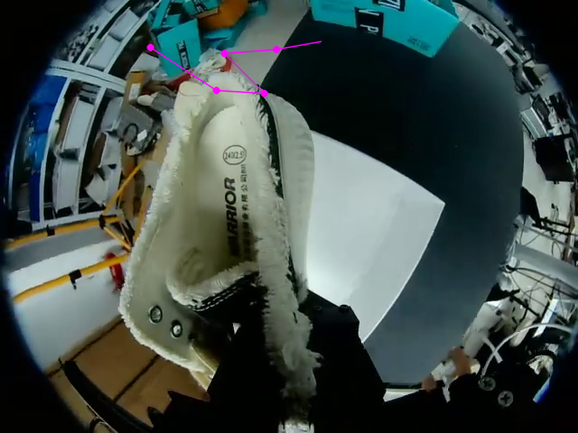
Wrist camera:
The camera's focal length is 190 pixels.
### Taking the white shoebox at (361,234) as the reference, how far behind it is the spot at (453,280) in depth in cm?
Roughly 12.0 cm farther from the camera.

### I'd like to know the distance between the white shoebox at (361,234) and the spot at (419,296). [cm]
They're about 26.9 cm apart.

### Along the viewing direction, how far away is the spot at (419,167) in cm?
About 27.6 cm from the camera.

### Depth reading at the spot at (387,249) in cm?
Estimated at 16.9 cm.

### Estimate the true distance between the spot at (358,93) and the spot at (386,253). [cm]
28.4 cm or so.

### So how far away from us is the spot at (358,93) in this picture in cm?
Somewhere near 27.1 cm.

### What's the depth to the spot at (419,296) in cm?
Estimated at 30.8 cm.

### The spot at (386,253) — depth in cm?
Roughly 16.9 cm.

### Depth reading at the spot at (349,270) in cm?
Around 17.8 cm.

